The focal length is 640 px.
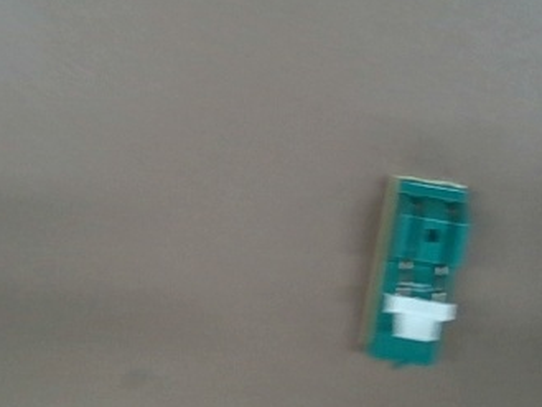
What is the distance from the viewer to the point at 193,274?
44.9 centimetres

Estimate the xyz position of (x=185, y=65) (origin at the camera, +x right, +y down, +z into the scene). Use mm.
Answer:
(-58, -93, 428)

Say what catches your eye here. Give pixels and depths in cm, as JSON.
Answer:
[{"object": "switch", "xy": [415, 271], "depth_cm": 40.0}]

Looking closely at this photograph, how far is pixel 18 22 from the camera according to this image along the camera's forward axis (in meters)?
0.426

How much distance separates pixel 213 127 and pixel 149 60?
0.062 m

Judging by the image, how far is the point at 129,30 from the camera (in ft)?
1.395

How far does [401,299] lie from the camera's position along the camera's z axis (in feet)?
1.294

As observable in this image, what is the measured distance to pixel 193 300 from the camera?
45.2 centimetres

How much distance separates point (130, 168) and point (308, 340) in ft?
0.570

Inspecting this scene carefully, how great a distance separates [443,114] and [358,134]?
2.28 inches

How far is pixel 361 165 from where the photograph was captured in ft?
1.428

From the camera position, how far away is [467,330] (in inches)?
17.75

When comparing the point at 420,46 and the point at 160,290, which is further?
the point at 160,290

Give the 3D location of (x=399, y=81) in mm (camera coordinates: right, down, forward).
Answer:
(85, -81, 426)

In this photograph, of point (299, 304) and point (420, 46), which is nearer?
point (420, 46)

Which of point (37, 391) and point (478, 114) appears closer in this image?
point (478, 114)

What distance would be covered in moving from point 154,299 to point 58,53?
0.182 metres

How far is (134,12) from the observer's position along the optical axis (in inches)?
16.66
